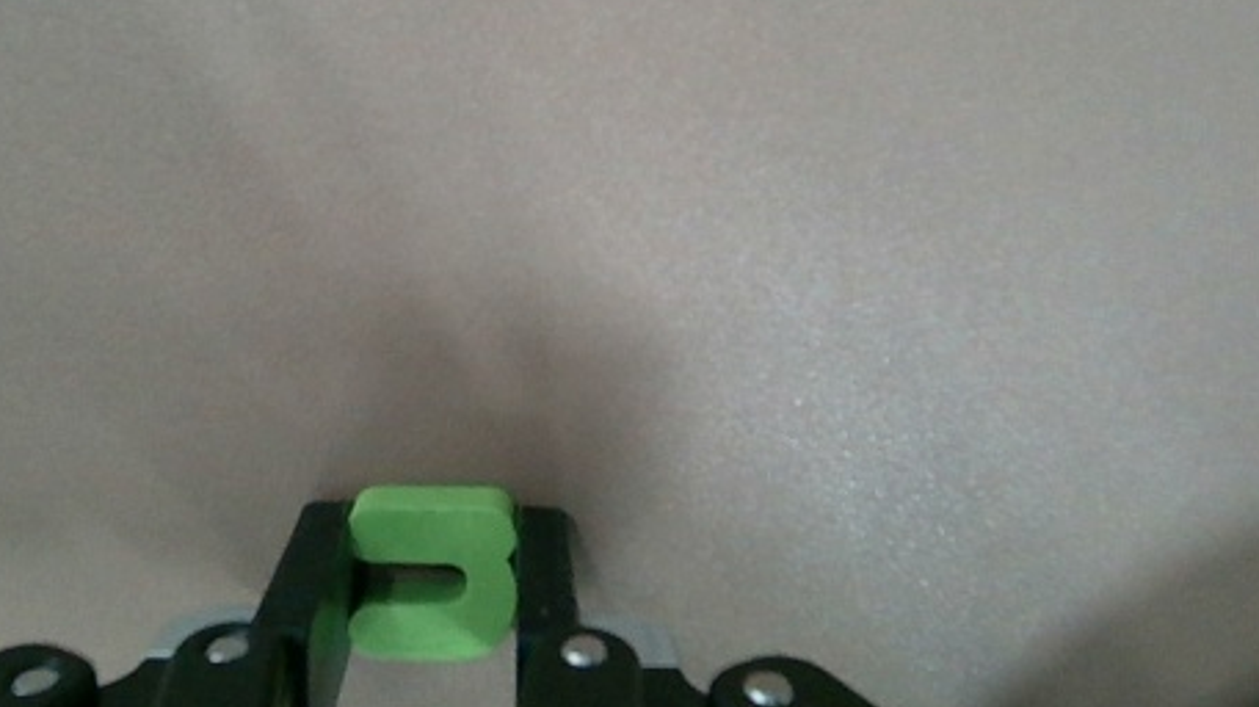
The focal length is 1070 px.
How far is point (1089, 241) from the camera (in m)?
0.15
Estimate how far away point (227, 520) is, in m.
0.16
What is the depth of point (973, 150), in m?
0.15
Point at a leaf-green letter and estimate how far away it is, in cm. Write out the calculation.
Position in the image: (434, 559)
Edge pixels: (433, 487), (433, 661)
Apparent size = 661 - 487 = 174 px
Physical size ≈ 2.4 cm
Distance = focal length × physical size / apparent size = 1070 × 2.4 / 174 = 14.8 cm
